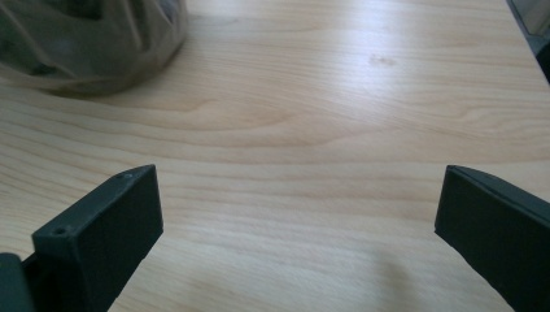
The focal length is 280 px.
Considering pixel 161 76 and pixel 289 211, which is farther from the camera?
pixel 161 76

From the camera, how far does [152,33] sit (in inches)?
6.82

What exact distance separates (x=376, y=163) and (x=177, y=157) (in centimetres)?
10.7

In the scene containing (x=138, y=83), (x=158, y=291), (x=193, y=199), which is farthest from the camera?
(x=138, y=83)

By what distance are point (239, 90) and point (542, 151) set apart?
6.80 inches

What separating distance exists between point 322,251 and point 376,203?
0.117 ft

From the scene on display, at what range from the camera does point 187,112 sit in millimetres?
174

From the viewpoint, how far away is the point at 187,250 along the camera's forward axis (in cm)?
12.3

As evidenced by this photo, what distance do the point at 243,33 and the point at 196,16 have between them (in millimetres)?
54

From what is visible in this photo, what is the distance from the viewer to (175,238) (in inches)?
5.00

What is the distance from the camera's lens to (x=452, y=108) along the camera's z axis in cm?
16.6

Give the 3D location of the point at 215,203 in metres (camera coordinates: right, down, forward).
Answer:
(-0.028, 0.023, 0.136)

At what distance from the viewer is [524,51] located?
0.646 ft

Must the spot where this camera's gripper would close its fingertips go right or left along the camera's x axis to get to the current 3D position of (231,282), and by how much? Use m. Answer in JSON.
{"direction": "left", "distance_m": 0.026}

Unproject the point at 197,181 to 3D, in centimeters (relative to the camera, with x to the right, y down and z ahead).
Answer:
(-3.9, 1.3, 14.4)

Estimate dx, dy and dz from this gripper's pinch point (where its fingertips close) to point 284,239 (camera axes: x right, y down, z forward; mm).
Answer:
(-4, 29, 12)

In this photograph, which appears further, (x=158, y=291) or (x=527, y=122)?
(x=527, y=122)

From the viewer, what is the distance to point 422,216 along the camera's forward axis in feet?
0.422

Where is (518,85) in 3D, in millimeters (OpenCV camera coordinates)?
(154, -45, 176)

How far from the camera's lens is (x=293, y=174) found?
0.144 meters

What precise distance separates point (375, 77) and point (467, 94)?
0.184 ft

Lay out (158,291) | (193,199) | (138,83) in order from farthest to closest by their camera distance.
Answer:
(138,83), (193,199), (158,291)

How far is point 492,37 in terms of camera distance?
0.208m

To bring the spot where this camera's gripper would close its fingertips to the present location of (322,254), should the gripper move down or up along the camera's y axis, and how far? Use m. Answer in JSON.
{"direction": "down", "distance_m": 0.033}

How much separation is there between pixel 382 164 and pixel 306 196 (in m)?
0.044

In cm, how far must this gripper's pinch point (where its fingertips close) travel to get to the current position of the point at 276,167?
3.5

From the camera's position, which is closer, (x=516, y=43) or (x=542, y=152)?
(x=542, y=152)
